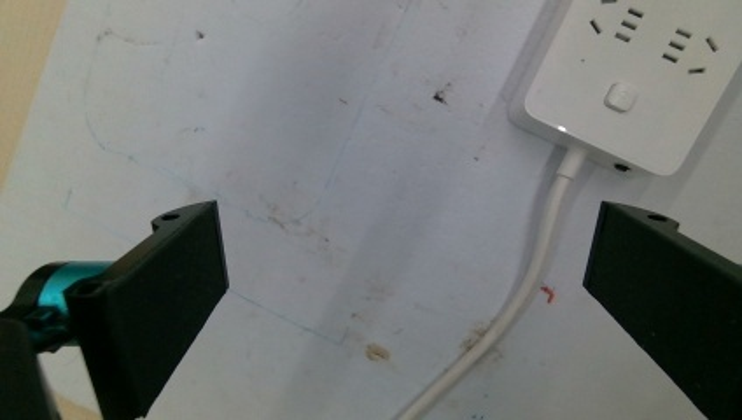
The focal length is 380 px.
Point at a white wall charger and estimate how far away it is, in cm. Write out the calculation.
Location: (634, 65)
Opposite edges: (552, 25), (715, 106)
Apparent size = sqrt((715 - 552)^2 + (106 - 25)^2) = 182 px
Real size: about 9.0 cm
Depth = focal length * real size / apparent size = 380 * 9.0 / 182 = 18.8 cm
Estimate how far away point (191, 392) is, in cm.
26.1
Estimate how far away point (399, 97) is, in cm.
23.1
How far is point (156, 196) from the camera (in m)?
0.251
